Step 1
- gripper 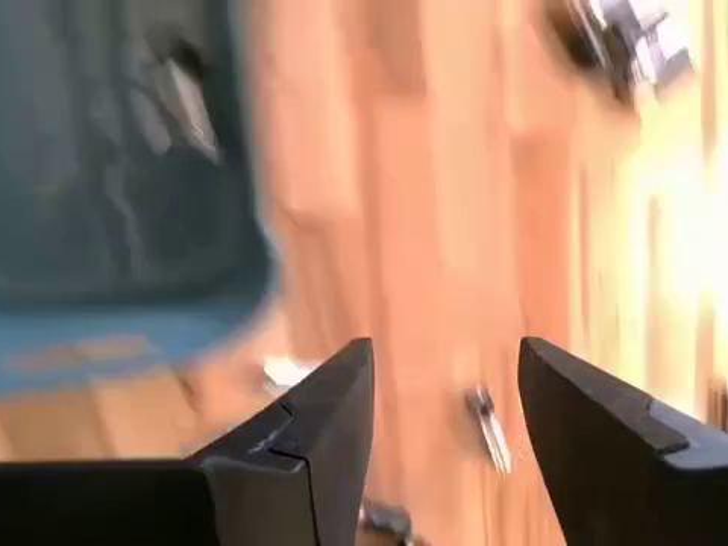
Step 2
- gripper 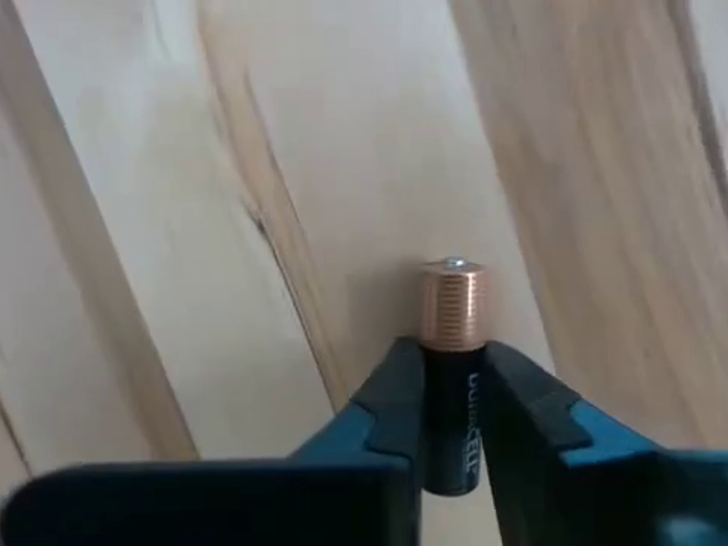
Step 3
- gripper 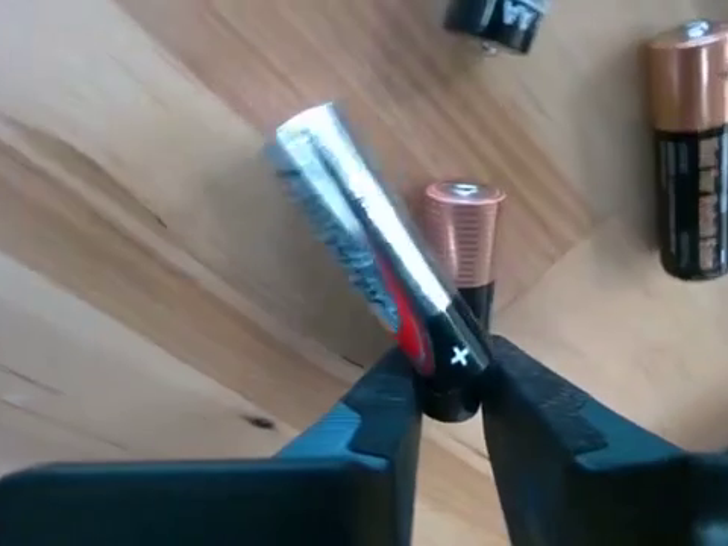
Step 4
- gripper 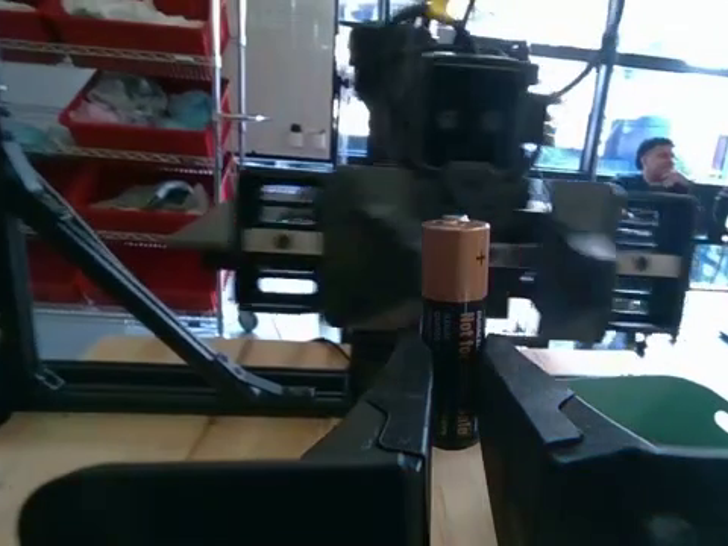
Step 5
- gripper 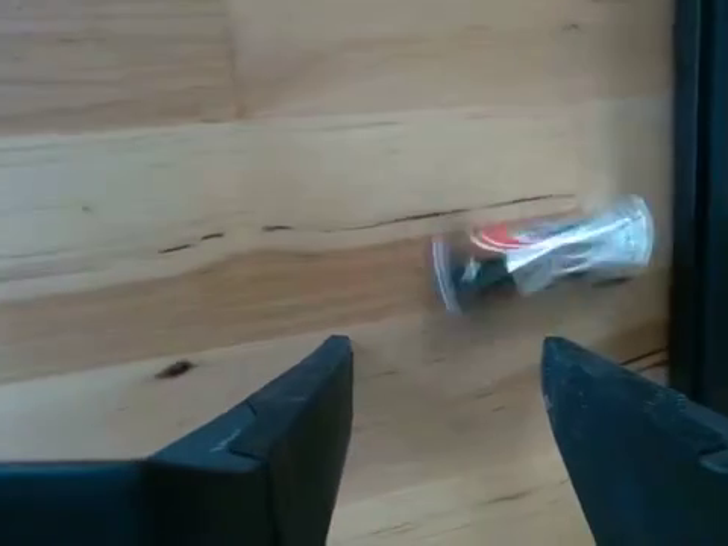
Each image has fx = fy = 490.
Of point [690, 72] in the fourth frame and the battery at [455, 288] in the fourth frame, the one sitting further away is point [690, 72] in the fourth frame.
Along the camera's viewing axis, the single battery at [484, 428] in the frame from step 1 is 11 inches out.
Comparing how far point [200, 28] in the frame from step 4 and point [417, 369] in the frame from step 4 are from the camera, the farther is point [200, 28] in the frame from step 4.
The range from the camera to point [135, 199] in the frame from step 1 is 9 inches.
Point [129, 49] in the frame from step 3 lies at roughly 3 inches from the camera.
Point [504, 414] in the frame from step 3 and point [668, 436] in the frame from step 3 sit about 4 inches from each other.
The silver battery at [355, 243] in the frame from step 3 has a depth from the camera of 3 inches.
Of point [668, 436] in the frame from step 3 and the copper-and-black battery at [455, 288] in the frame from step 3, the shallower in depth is the copper-and-black battery at [455, 288] in the frame from step 3.
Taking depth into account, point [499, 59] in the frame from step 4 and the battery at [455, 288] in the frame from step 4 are 5 inches apart.
